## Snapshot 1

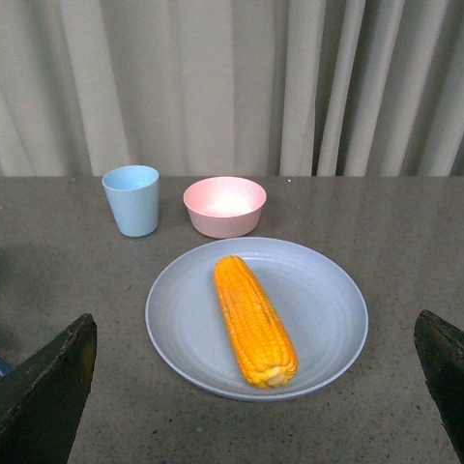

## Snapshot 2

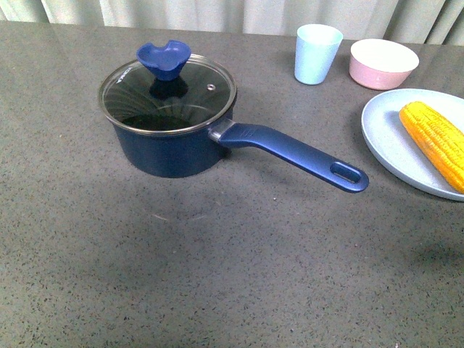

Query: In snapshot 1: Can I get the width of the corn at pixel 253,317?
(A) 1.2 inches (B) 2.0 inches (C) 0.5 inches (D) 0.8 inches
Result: B
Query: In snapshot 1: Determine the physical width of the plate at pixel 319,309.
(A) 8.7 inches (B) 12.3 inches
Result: A
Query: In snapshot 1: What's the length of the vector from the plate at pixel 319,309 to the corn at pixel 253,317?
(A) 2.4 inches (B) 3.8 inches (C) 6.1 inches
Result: B
